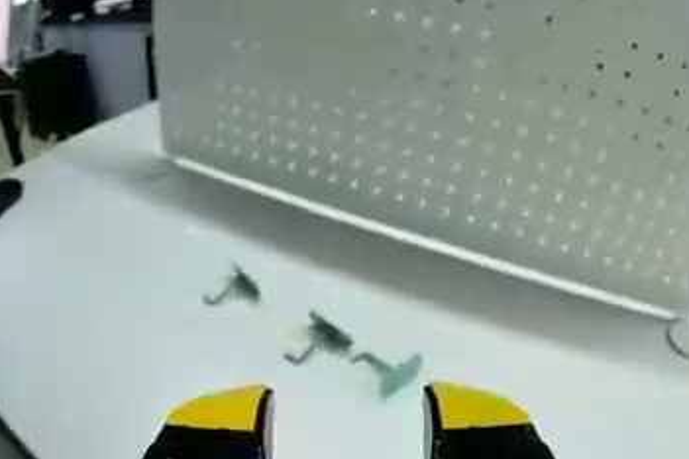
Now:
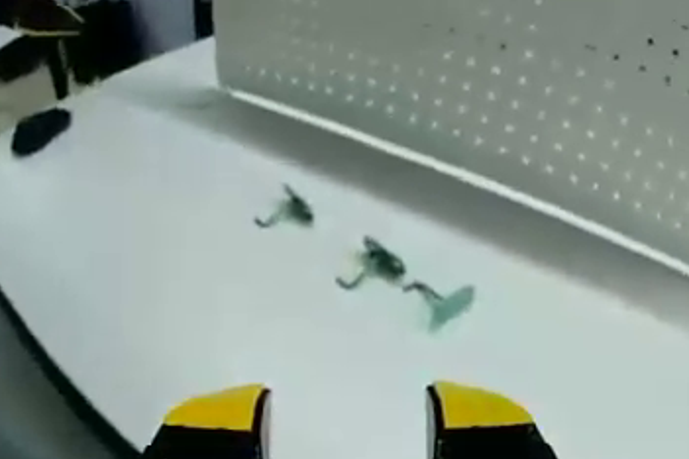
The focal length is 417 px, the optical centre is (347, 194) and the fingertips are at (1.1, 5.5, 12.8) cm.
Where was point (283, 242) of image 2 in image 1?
[231, 319]
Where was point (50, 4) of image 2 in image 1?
out of view
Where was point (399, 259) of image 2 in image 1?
[346, 332]
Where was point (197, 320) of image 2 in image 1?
[149, 400]
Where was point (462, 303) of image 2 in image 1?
[411, 371]
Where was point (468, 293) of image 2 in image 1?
[417, 361]
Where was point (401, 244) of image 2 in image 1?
[347, 317]
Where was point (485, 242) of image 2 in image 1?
[433, 307]
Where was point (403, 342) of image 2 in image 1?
[354, 413]
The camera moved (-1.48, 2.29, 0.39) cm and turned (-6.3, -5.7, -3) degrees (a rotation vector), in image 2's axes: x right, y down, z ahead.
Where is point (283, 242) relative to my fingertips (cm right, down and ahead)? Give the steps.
Same point in image 1: (231, 319)
Lens distortion: too large to triangulate
Depth ≈ 34.5 cm
Right of the camera = (x − centre x) × depth / focal length = (283 − 347) × 34.5 / 417 = -5.3 cm
Down from the camera = (y − centre y) × depth / focal length = (242 − 194) × 34.5 / 417 = 4.0 cm
Offset = (right, down, depth) − fingertips = (-5.3, 4.0, 34.5) − (1.1, 5.5, 12.8) = (-6.4, -1.5, 21.7) cm
Between the fingers? no
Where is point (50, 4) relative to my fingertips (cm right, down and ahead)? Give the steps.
Same point in image 1: out of view, so can't triangulate
Depth ≈ 18.4 cm
Right of the camera ≈ -17.9 cm
Down from the camera ≈ -11.4 cm
Offset = (right, down, depth) − fingertips = (-17.9, -11.4, 18.4) − (1.1, 5.5, 12.8) = (-19.0, -16.9, 5.6) cm
Between the fingers? no
